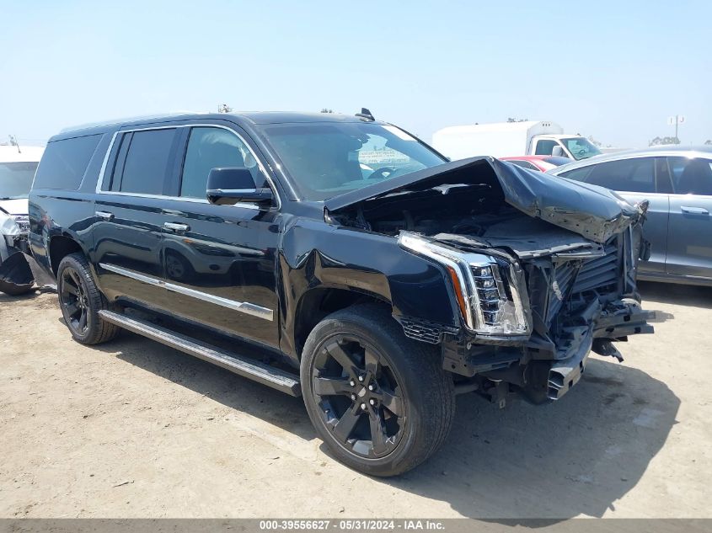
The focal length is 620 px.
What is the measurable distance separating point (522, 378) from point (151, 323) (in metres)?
3.26

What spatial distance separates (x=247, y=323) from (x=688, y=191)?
4941 millimetres

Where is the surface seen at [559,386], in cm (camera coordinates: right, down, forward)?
(98, 58, 300)

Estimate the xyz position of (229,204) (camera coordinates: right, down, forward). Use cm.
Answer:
(-77, -38, 379)

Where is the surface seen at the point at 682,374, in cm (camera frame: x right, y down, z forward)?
(246, 81, 466)

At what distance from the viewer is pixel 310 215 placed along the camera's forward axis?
11.8 feet

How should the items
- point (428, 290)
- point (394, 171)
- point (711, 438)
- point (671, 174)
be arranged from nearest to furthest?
point (428, 290)
point (711, 438)
point (394, 171)
point (671, 174)

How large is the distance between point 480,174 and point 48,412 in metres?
3.48

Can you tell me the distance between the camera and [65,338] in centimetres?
622

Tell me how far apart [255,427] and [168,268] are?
4.37 feet

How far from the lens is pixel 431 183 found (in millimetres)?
3445

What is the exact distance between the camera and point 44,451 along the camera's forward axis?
3.92 meters

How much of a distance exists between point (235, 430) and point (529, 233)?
224 cm

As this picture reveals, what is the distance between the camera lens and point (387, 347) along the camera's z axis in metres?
3.15

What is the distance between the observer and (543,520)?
2988mm

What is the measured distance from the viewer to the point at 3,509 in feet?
10.8

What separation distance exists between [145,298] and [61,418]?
1070 mm

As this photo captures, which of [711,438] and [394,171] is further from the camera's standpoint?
[394,171]

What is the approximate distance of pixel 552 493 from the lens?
10.6 ft

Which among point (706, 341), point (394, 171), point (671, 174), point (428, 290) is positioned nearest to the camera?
point (428, 290)

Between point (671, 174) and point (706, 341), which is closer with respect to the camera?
point (706, 341)

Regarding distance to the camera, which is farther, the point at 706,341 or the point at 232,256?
the point at 706,341

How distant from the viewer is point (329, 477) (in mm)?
3436
